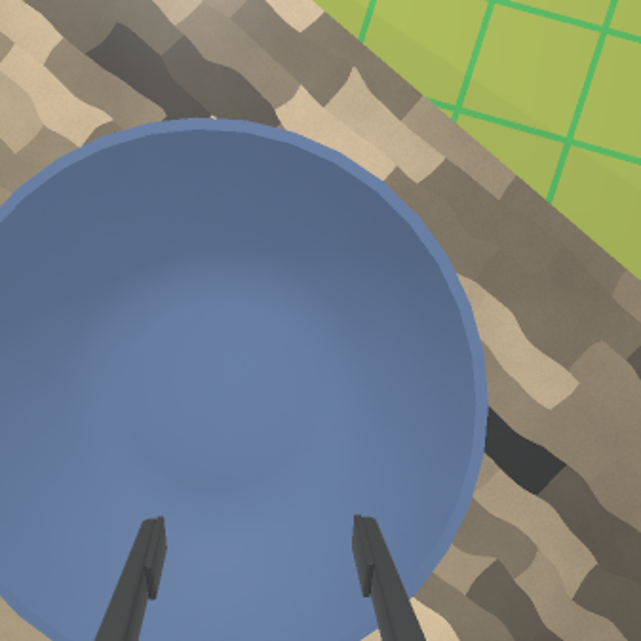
Which is closer to where the photo was taken from, pixel (78, 194) or pixel (514, 330)?
pixel (78, 194)
What depth does the camera see the bowl at pixel (204, 394) at? In cm, please. Roughly is fine.
16 cm
What's the camera depth reading for pixel (225, 330)? In cm, please. Roughly is fine.
17 cm
Please compare pixel (541, 569) and pixel (430, 341) and say which is nearer to the camera.
pixel (430, 341)
If I'm looking through this camera, how far away is pixel (333, 331)? In cm, please. Roughly is fine.
17 cm
How far does the camera sit from pixel (88, 82)? In cm, please. Roughly is fine.
18 cm
